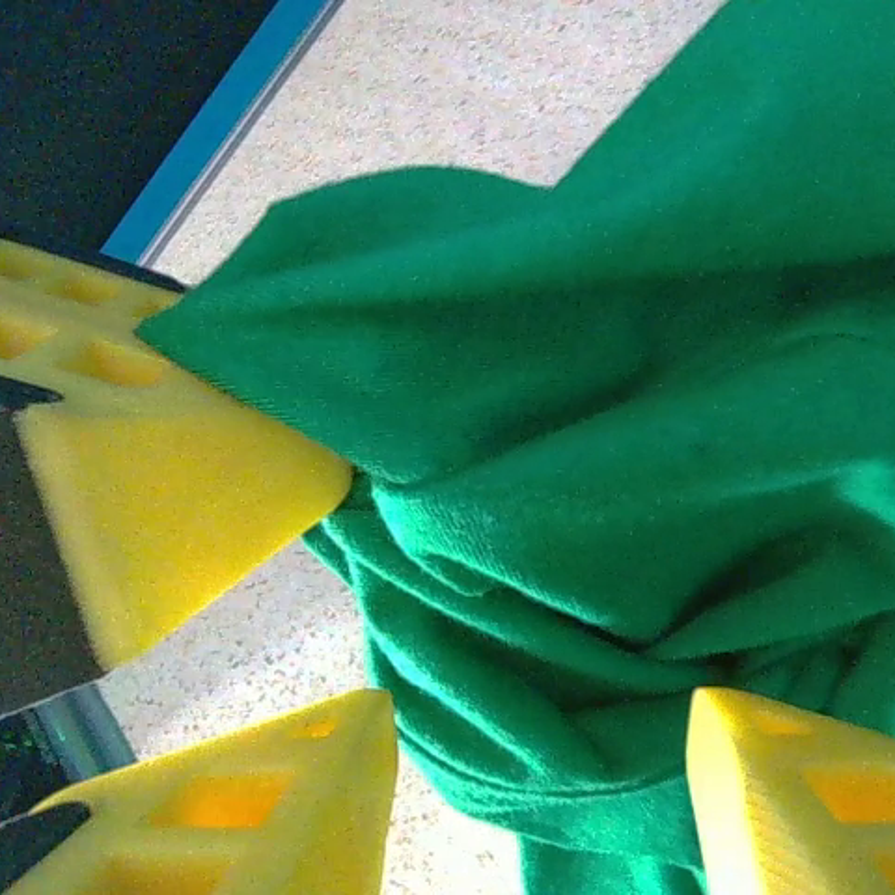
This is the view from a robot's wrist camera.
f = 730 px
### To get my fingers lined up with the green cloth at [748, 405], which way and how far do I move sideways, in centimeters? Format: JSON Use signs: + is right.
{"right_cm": 2.9}

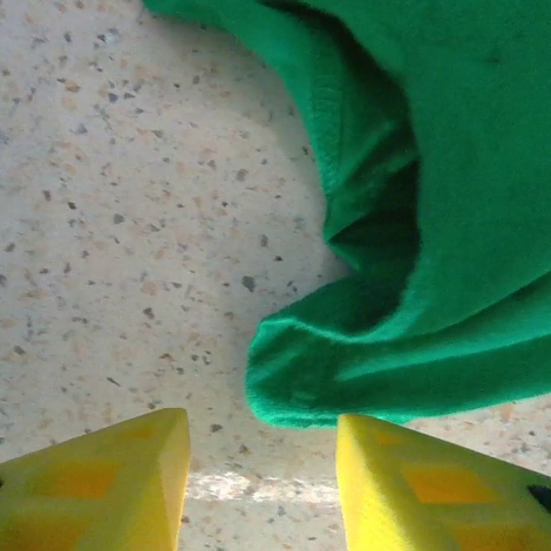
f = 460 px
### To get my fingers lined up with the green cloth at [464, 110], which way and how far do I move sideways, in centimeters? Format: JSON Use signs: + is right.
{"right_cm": 4.7}

